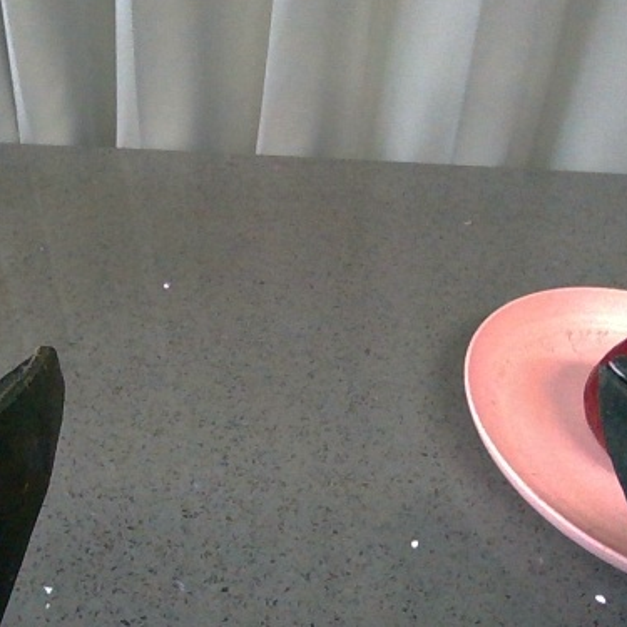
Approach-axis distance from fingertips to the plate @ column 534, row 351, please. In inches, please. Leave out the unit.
10.8
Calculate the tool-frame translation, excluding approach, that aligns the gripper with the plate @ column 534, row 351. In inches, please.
right 7.0; down 8.9
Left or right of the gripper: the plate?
right
